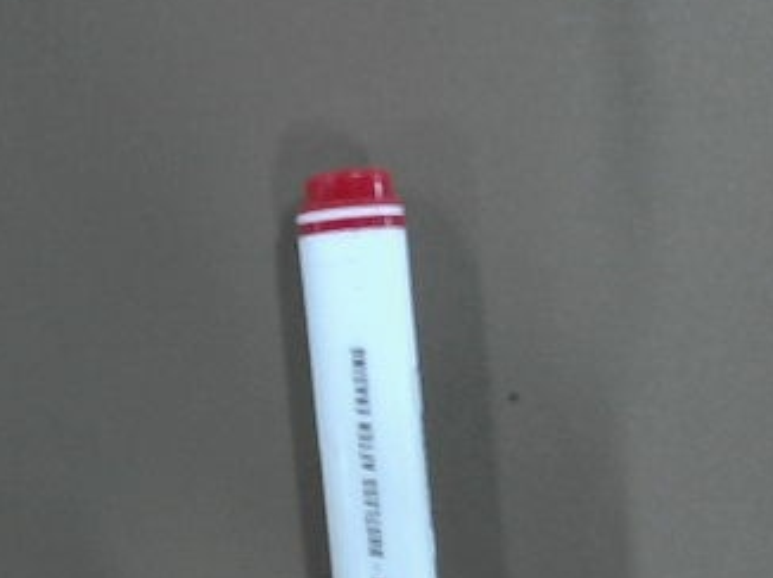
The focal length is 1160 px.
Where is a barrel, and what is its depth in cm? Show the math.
Location: (382, 524)
Edge pixels: (325, 518), (429, 508)
Span in the image = sqrt((429 - 325)**2 + (518 - 508)**2) = 104 px
True span ~ 1.5 cm
Depth = focal length * true span / span in the image = 1160 * 1.5 / 104 = 16.7 cm
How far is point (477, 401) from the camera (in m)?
0.18
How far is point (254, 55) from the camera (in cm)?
18.4
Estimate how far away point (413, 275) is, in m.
0.18
